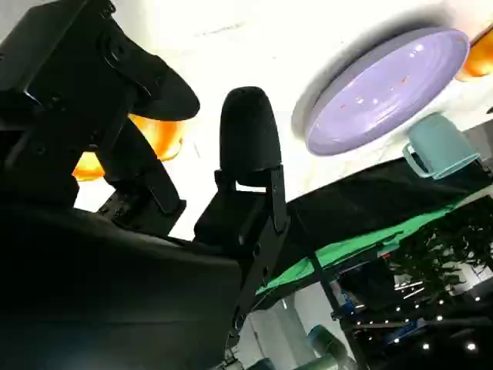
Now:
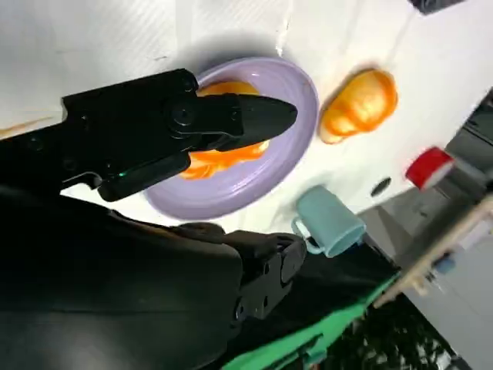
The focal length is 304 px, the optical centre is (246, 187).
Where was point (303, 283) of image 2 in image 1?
[390, 188]
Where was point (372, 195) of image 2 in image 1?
[487, 113]
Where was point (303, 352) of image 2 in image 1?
[379, 244]
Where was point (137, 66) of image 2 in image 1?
[320, 54]
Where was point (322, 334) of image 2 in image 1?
[402, 231]
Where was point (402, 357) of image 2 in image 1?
[471, 251]
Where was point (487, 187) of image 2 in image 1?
out of view
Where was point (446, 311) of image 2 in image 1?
out of view
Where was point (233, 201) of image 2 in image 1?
[361, 138]
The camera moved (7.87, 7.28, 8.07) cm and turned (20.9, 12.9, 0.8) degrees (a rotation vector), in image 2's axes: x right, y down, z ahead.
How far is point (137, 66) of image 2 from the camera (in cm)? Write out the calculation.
Same point in image 1: (320, 54)
Lens distortion: small
Without the rotation = (320, 54) rotated by (-20.9, -12.9, -0.8) degrees = (245, 174)
Disparity in x = 245 − 137 = 108 px
Pixels from centre = 245 − 246 = -1 px
Depth = (focal length × move right − pixels from centre × move ahead) ÷ disparity = (304 × 7.87 − (-1) × 8.07) ÷ 108 = (2392.48 − (-8.07)) ÷ 108 = 2400.55 ÷ 108 = 22.2 cm
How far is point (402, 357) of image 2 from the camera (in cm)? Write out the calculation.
Same point in image 1: (471, 251)
Lens distortion: small
Without the rotation = (471, 251) rotated by (-20.9, -12.9, -0.8) degrees = (403, 361)
Disparity in y = 361 − 357 = 4 px, too small to triangulate
Depth ≈ 363.8 cm
